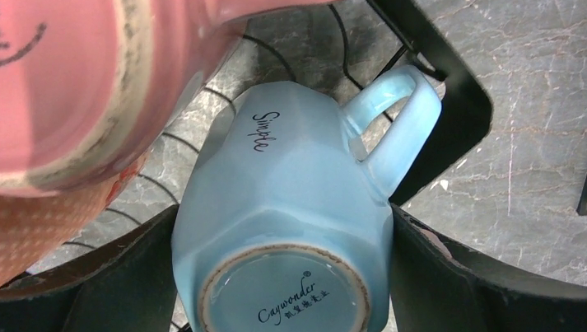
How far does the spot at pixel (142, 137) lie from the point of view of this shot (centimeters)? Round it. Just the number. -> 8
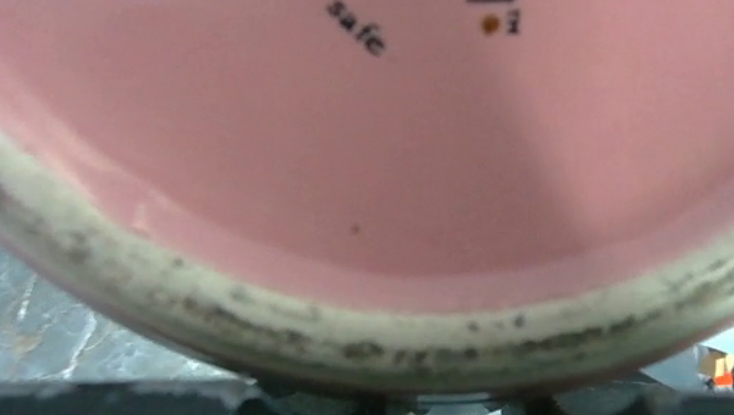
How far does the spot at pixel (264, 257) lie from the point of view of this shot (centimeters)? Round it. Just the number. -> 5
